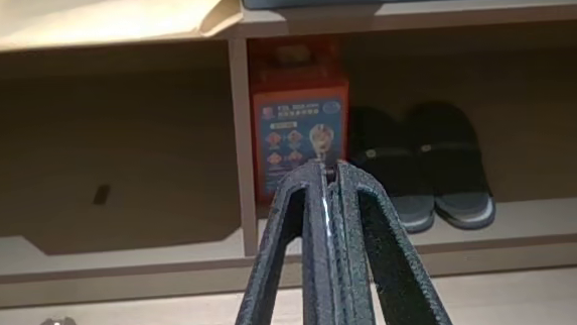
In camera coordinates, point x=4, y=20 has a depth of 65.3 centimetres.
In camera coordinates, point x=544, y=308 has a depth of 92.5 centimetres.
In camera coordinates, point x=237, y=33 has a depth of 68.2 centimetres.
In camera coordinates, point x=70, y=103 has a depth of 117.9 centimetres.
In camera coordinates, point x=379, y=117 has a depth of 110.1 centimetres.
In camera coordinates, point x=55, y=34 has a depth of 63.4 centimetres.
